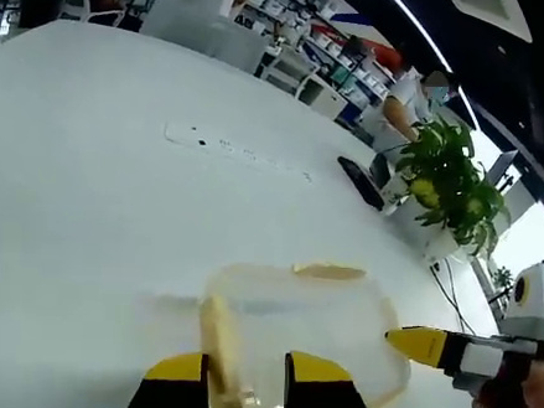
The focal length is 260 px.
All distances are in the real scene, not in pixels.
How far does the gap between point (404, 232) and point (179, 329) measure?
61.5cm

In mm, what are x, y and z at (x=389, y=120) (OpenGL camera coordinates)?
(666, 481, -1327)

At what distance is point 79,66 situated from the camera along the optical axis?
0.32m

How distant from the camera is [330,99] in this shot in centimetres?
306.6

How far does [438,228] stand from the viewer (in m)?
0.55

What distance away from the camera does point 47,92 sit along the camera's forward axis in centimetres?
23.5

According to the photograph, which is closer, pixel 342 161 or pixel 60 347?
pixel 60 347

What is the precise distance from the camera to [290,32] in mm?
3415

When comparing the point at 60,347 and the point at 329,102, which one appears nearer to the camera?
the point at 60,347

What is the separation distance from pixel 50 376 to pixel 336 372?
159mm

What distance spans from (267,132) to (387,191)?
39.6 centimetres

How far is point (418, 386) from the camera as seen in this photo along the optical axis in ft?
0.88

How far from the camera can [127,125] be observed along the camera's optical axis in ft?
0.92

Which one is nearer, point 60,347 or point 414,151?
point 60,347

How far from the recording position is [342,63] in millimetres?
4254

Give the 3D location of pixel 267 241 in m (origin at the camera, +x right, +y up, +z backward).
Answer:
(-0.005, -0.041, -0.286)

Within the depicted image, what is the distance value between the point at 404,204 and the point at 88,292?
68.8cm
